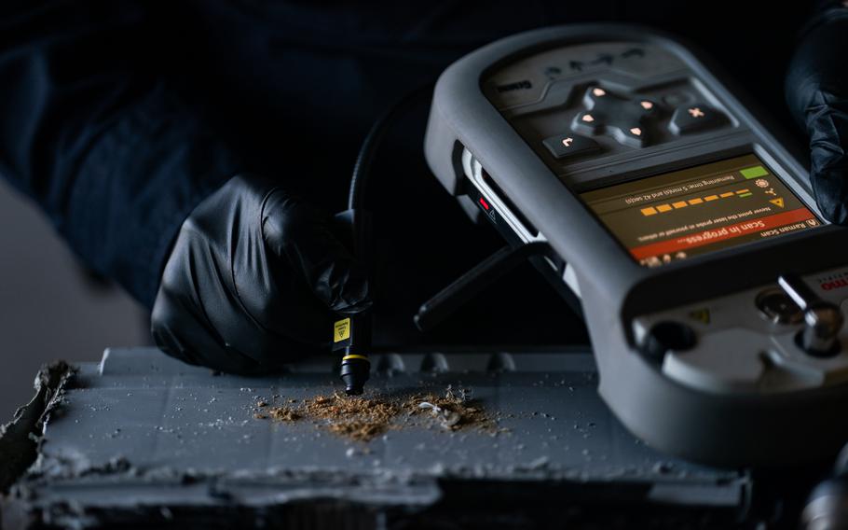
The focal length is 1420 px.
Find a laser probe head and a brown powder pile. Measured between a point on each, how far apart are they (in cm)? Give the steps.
Laser probe head: pixel (353, 351), depth ≈ 59.2 cm
Brown powder pile: pixel (383, 413), depth ≈ 57.9 cm
Difference across the image ≈ 2.8 cm
Depth difference = 59.2 - 57.9 = 1.3 cm
Straight-line distance = √(difference across the image² + depth difference²) = √(2.8² + 1.3²) = 3.1 cm
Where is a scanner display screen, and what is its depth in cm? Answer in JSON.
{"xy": [700, 209], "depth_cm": 58.9}
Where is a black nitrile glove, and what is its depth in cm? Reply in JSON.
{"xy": [254, 281], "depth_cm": 61.9}
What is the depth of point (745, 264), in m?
0.561
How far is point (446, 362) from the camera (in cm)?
62.6
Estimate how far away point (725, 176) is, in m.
0.608
